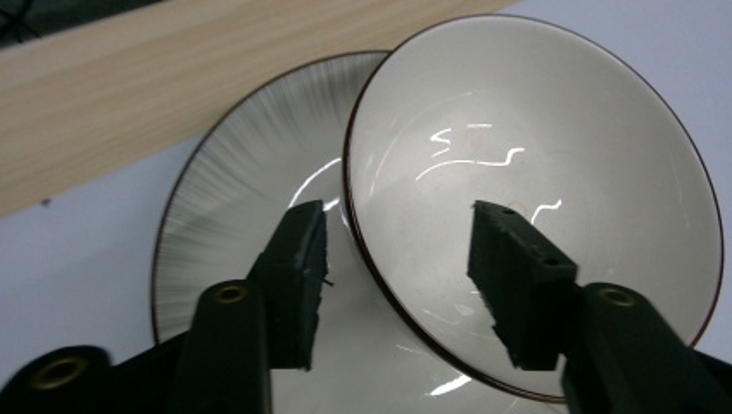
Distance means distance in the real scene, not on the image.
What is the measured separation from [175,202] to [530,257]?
4.44 inches

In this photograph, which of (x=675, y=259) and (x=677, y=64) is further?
(x=677, y=64)

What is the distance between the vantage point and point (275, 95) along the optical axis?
0.489 ft

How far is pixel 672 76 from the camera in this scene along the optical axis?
236 millimetres

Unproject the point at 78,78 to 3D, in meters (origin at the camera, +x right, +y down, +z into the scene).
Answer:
(-0.148, -0.066, 0.191)

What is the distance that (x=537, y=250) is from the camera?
0.073 m

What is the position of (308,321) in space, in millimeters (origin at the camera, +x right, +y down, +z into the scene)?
(-12, 23, 76)

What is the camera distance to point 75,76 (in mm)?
191

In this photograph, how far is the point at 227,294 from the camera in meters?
0.069

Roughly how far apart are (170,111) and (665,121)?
0.213 meters

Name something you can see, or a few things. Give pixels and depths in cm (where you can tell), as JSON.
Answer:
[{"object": "wooden strip", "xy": [171, 69], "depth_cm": 20.1}, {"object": "bowl", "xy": [551, 137]}, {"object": "plate", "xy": [249, 163], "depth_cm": 15.0}]

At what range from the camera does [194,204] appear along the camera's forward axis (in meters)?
0.134

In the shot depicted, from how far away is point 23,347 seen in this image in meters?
0.136

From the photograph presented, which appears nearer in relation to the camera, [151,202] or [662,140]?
[662,140]

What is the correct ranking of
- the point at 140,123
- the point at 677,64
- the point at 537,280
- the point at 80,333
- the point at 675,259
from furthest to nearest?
the point at 677,64, the point at 140,123, the point at 80,333, the point at 675,259, the point at 537,280

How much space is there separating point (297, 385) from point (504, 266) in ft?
0.312

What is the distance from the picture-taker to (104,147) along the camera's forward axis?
18.3 cm
